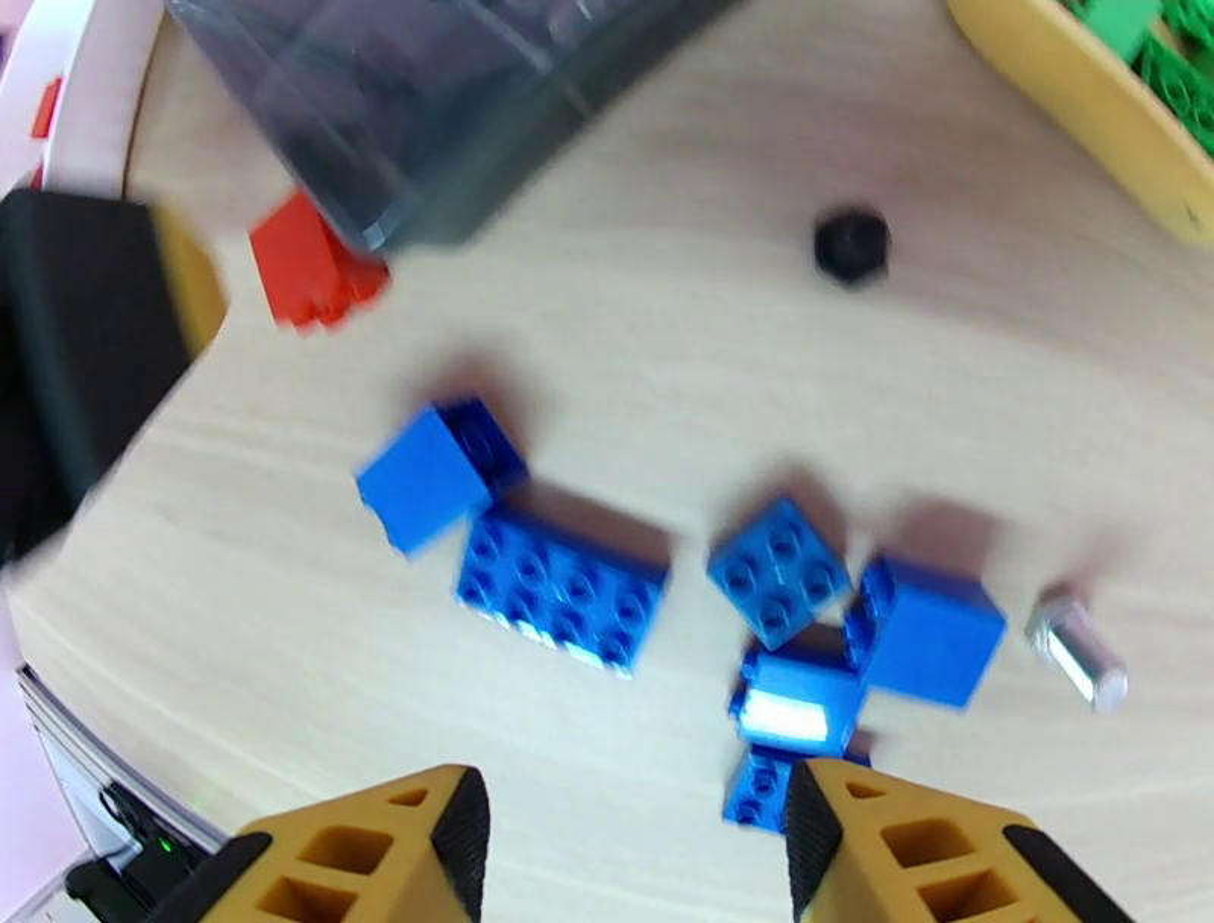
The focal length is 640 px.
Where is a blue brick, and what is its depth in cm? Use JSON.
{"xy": [777, 571], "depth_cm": 17.9}
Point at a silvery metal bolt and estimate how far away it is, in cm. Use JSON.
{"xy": [1059, 632], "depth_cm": 16.5}
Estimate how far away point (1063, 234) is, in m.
0.154
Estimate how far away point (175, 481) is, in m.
0.249
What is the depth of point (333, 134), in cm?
13.5
